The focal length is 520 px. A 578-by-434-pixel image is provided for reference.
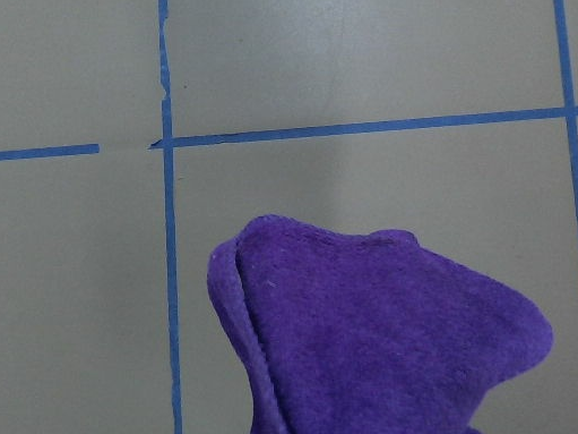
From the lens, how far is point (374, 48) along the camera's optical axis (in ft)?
1.751

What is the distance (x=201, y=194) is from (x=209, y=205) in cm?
1.4

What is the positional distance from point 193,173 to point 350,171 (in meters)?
0.159

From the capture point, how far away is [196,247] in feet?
1.729

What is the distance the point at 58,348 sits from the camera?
526mm

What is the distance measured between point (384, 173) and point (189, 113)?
208mm

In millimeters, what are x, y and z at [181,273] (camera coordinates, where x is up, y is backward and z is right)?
(-57, -526, -108)

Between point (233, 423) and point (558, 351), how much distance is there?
319 mm

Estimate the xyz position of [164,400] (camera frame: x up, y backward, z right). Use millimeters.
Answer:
(-182, -517, -123)

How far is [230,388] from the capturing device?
515 millimetres

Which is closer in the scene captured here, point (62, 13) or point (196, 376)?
point (196, 376)

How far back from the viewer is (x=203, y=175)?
1.747ft

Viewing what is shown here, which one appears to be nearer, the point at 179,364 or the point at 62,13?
the point at 179,364

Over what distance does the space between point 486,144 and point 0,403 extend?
55.3 centimetres

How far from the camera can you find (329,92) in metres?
0.533

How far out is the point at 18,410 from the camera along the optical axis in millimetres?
523

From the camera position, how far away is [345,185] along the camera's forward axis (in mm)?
525

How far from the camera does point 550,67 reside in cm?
52.3

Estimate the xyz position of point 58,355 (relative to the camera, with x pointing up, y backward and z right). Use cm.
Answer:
(-14.0, -52.6, -23.3)

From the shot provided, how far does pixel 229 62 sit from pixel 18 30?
232 millimetres
